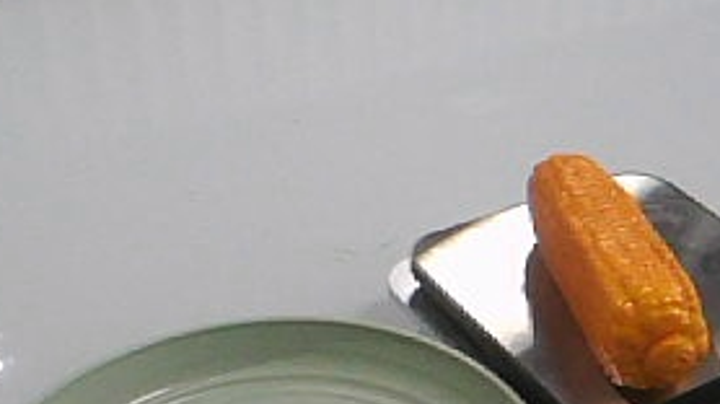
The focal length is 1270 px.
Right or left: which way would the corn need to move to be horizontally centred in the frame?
left
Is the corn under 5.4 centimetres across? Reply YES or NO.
YES
